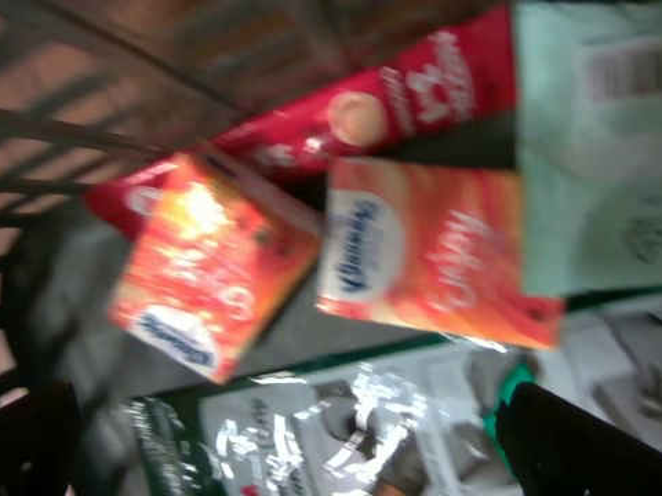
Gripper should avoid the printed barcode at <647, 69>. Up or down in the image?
down
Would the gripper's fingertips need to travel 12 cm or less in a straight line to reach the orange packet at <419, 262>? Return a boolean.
true
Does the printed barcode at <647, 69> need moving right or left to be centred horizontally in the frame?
left
